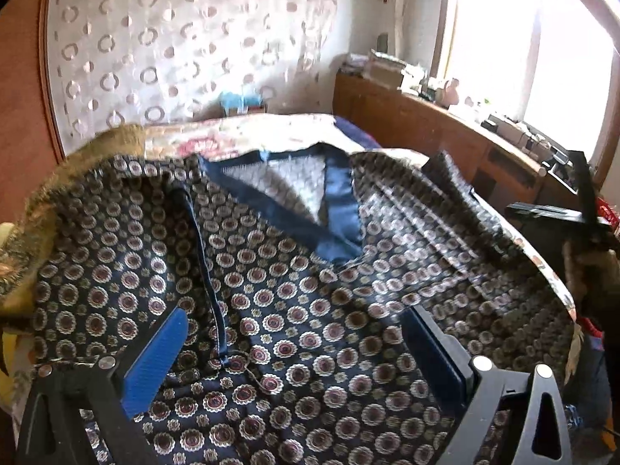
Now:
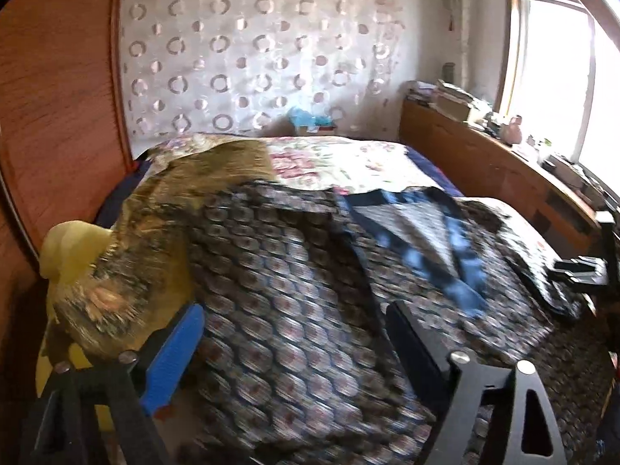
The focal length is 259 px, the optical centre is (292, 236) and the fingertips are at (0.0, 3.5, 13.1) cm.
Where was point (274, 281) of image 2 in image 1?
[104, 237]
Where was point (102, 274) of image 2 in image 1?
[3, 253]
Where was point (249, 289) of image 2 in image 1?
[80, 244]
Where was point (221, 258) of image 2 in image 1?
[70, 224]
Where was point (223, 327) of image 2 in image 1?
[52, 272]
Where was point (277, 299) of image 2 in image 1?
[100, 250]
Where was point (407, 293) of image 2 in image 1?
[250, 242]
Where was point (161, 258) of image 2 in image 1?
[40, 234]
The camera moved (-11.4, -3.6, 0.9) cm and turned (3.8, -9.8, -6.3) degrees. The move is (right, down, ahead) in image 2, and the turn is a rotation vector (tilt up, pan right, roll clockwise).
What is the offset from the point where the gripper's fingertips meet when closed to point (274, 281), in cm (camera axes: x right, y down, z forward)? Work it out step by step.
Same point in image 1: (104, 237)
Lens distortion: too large to triangulate
Depth by eye: about 19.2 cm
Right of the camera = (x - centre x) * depth / focal length = (274 - 292) * 19.2 / 259 = -1.3 cm
Down from the camera = (y - centre y) * depth / focal length = (281 - 236) * 19.2 / 259 = 3.3 cm
Offset = (right, down, depth) - fingertips = (-1.3, 3.3, 19.2) - (0.0, 3.5, 13.1) = (-1.3, -0.2, 6.1) cm
Between the fingers? no
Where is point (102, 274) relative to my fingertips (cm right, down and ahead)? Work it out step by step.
Same point in image 1: (3, 253)
Lens distortion: too large to triangulate
Depth by eye: about 17.3 cm
Right of the camera: about -16.1 cm
Down from the camera: about 3.1 cm
Offset = (right, down, depth) - fingertips = (-16.1, 3.1, 17.3) - (0.0, 3.5, 13.1) = (-16.1, -0.4, 4.2) cm
Between the fingers? no
